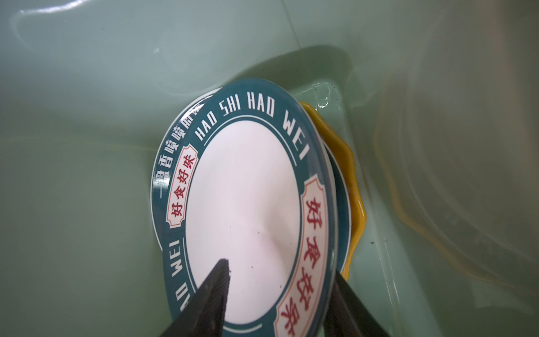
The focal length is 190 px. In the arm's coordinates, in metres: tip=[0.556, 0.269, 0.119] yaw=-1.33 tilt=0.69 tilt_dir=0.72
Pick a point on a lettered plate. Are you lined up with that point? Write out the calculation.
Lettered plate: at (244, 204)
Where the gripper would land if lowered straight down: (277, 260)
Gap right in the picture ≈ -0.031 m
Gap up in the picture ≈ 0.027 m
Picture right, in the arm's axes = (cos(yaw), sin(yaw)) = (cos(-1.33), sin(-1.33)) = (0.238, -0.971)
Picture up, in the arm's axes = (-sin(yaw), cos(yaw)) = (0.971, 0.238)
Move = gap right × picture right + gap up × picture up = -0.031 × (0.238, -0.971) + 0.027 × (0.971, 0.238) = (0.019, 0.037) m
Goal = tip + move = (0.556, 0.269) + (0.019, 0.037) = (0.575, 0.306) m
Length of the move = √(0.019² + 0.037²) = 0.042 m
Lined up (within 0.02 m)? 0.042 ≥ 0.02, so no
